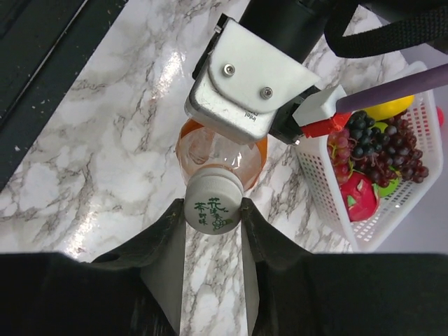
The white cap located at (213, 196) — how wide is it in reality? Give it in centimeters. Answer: It's about 2.7 cm across.
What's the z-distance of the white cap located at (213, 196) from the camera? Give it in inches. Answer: That's 5.2 in.
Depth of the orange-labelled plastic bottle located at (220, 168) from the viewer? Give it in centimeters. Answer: The orange-labelled plastic bottle located at (220, 168) sits about 14.4 cm away.
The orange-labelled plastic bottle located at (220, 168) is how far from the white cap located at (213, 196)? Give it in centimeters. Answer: Roughly 1.8 cm.
